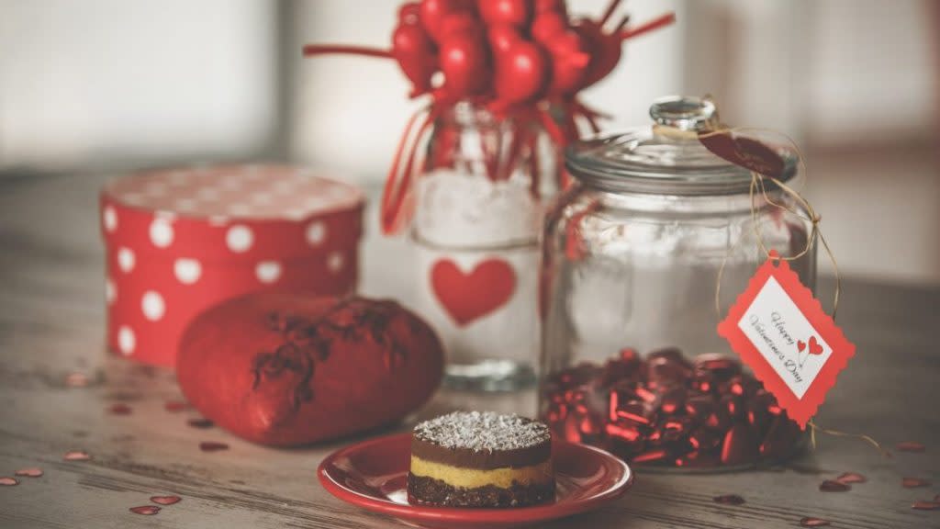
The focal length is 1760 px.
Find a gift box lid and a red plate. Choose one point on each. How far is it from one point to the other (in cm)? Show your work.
Gift box lid: pixel (230, 214), depth: about 110.1 cm
Red plate: pixel (390, 495), depth: about 85.9 cm
Gap across the image: about 18.2 cm
Depth gap = 110.1 - 85.9 = 24.2 cm
Distance = sqrt(gap across the image^2 + depth gap^2) = sqrt(18.2^2 + 24.2^2) = 30.3 cm
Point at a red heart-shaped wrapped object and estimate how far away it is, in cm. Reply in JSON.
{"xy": [307, 366], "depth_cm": 93.6}
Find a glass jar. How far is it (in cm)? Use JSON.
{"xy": [661, 296], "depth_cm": 102.0}
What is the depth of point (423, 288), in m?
1.082
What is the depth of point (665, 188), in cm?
91.6
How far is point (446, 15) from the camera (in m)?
1.011
